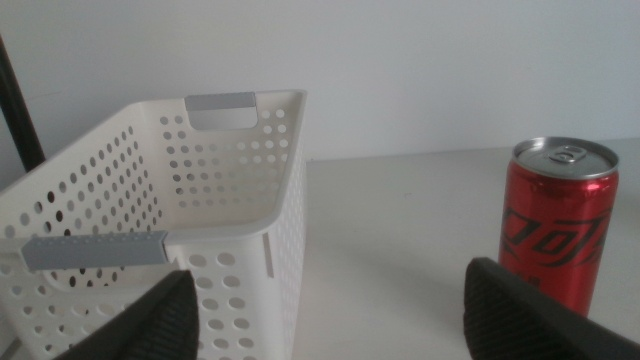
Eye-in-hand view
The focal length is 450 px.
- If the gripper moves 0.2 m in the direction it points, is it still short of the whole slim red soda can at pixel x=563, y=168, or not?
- nope
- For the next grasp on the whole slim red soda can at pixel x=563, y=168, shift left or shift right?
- right
